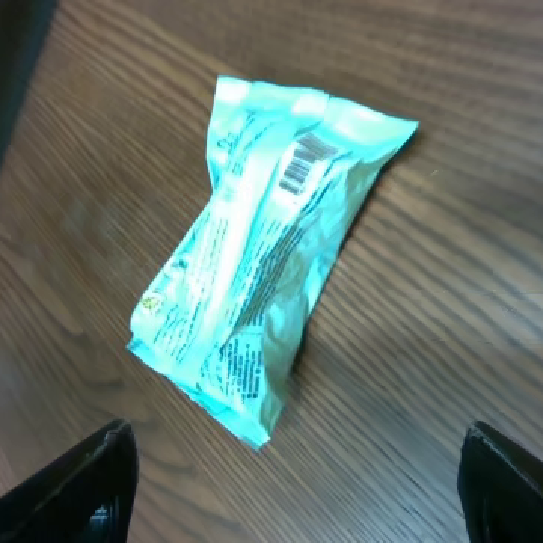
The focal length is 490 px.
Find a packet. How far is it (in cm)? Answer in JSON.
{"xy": [302, 145], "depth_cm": 16.2}
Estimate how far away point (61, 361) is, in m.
0.286
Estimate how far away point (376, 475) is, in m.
0.178
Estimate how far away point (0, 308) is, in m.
0.325
